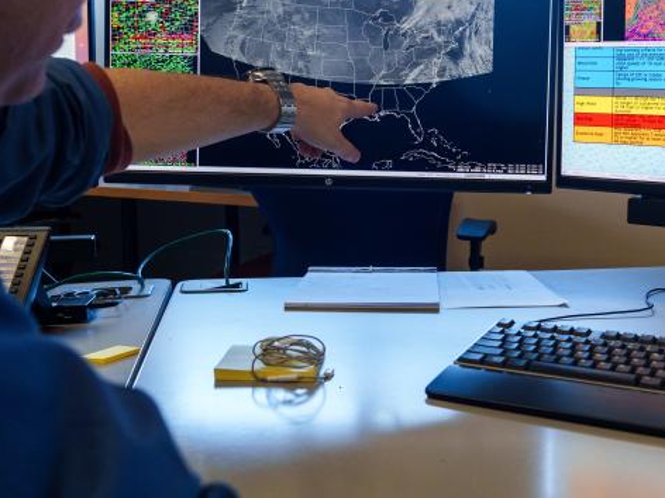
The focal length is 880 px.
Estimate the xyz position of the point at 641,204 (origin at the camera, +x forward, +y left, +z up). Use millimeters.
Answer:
(1271, -460, 65)

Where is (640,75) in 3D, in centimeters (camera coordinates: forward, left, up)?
(122, -45, 25)

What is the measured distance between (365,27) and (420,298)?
0.42m

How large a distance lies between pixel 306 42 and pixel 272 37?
0.17ft

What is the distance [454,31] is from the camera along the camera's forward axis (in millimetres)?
1306

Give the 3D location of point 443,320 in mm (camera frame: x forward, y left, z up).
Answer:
(1196, -151, -96)

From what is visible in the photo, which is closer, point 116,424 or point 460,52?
point 116,424

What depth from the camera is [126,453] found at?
1.46ft

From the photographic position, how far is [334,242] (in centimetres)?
203

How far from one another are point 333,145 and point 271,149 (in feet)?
0.34

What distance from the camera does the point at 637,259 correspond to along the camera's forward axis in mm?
2684

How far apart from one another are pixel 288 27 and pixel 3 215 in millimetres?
491

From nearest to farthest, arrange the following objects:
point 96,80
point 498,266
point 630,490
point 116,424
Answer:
point 116,424 → point 630,490 → point 96,80 → point 498,266

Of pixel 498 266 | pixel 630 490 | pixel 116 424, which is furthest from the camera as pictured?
pixel 498 266

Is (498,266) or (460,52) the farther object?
(498,266)

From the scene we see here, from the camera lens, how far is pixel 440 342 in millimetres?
1095

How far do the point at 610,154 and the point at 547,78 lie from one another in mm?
149

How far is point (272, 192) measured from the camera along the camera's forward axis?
204 cm

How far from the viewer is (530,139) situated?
131 centimetres

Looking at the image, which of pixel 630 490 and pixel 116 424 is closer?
pixel 116 424

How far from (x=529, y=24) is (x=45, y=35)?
33.0 inches

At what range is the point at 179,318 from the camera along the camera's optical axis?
49.7 inches

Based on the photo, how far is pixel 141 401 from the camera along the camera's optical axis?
516 mm
